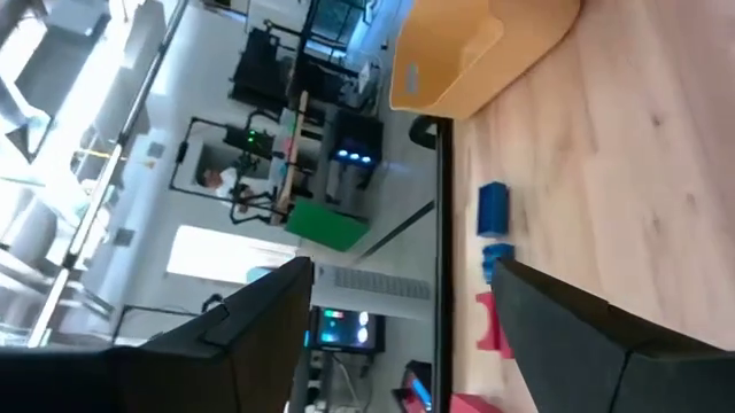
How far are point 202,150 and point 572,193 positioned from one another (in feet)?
13.52

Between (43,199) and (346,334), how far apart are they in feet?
8.99

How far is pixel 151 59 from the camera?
3.87m

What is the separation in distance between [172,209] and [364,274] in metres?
2.96

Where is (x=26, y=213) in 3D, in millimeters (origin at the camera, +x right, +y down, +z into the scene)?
(-2787, 31, 2981)

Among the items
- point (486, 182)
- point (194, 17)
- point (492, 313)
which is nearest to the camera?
point (492, 313)

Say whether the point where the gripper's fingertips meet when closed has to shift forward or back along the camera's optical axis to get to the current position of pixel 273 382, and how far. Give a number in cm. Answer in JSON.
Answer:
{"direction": "back", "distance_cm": 3.4}

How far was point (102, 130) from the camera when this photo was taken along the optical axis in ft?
11.71

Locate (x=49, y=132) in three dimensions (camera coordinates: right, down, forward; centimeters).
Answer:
(-264.6, -64.1, 303.3)

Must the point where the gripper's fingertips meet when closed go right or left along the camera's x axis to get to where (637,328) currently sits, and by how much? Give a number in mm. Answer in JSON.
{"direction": "right", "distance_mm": 37}

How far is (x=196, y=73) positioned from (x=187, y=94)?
0.27 metres

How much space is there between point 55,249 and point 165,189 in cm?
103.8

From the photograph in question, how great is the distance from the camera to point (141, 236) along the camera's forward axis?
11.876 ft

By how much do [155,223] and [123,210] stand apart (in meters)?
0.31

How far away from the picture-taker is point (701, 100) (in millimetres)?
273

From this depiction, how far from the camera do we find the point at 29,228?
3020mm

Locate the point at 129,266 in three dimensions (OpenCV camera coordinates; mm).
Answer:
(-2314, 543, 3531)

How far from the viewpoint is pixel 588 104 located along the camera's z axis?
37.1cm

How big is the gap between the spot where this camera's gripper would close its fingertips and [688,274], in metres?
0.26

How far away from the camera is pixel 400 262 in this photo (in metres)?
2.89

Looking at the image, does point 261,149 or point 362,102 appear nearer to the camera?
point 261,149

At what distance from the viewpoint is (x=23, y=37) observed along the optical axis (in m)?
2.90

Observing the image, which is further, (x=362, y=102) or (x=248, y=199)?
(x=362, y=102)

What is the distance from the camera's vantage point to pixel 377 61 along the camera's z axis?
4.54m

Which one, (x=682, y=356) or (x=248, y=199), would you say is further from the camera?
(x=248, y=199)

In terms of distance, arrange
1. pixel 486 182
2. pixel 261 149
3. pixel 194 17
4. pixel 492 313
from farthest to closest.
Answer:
pixel 194 17, pixel 261 149, pixel 486 182, pixel 492 313

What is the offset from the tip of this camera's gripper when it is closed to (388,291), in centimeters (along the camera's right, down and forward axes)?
(6.6, 32.8, 146.8)
